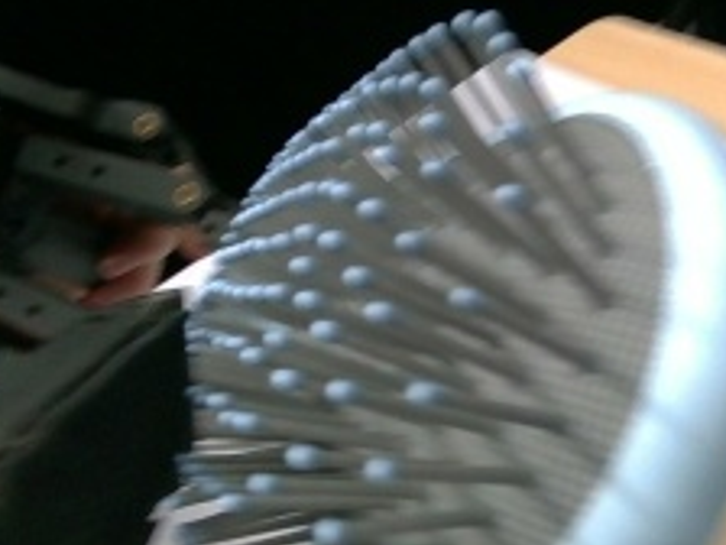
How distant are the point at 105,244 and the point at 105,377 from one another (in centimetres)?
15.4

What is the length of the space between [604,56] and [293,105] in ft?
2.249

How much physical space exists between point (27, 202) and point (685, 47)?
509 mm

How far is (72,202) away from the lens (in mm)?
207

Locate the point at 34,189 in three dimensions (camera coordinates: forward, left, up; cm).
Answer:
(20.1, 8.7, 2.2)

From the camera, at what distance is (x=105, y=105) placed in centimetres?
19.7

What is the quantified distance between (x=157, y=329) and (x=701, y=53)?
0.553 meters

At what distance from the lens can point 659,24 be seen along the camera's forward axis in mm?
1358

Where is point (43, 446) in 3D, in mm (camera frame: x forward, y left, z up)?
(66, 27, -15)

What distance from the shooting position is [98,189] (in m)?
0.191

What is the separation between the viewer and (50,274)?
0.677ft

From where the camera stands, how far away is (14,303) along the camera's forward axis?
0.603 feet

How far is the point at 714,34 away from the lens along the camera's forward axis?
1.326 metres

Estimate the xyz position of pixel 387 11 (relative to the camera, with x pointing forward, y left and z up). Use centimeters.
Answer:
(116.1, -4.3, 43.1)

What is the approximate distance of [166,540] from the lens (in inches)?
15.69

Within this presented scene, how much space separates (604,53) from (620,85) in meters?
0.057

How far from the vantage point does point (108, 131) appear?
0.193 m

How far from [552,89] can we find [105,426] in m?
0.522
